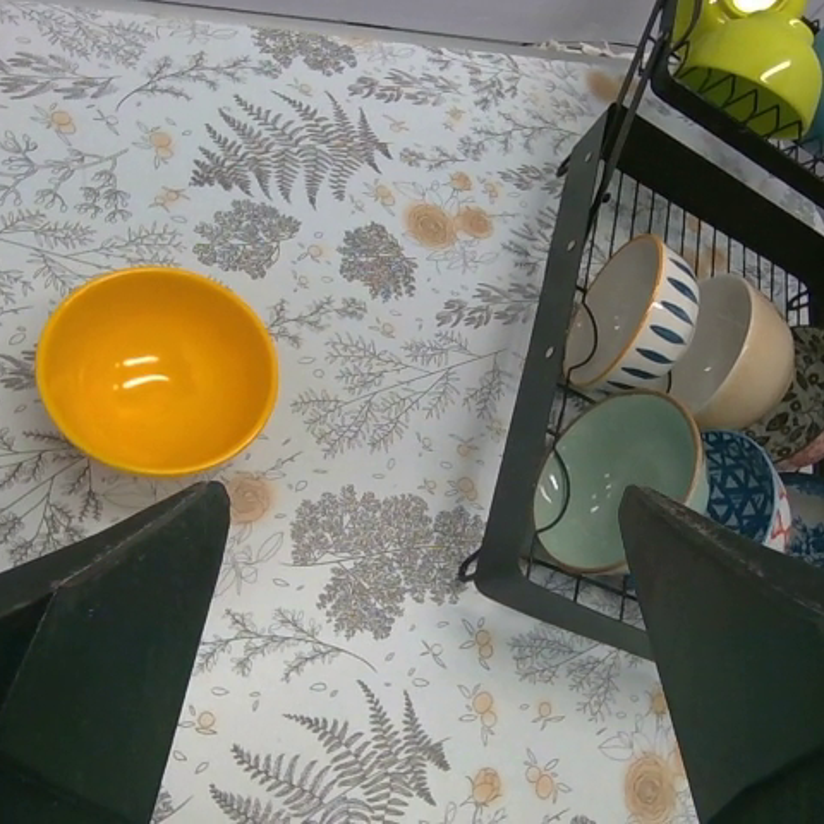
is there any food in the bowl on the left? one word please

no

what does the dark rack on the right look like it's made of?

black metal

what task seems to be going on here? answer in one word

tidying

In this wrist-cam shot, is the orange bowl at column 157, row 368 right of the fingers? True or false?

false

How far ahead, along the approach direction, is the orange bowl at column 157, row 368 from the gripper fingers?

167 mm

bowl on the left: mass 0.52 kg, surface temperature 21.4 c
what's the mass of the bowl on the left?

0.52 kg

